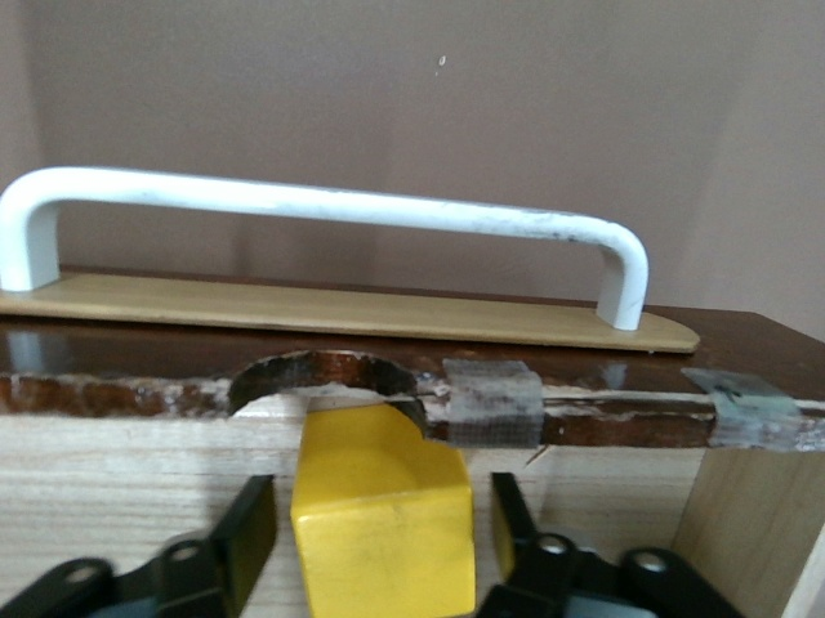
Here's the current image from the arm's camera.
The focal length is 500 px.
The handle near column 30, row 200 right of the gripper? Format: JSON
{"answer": false}

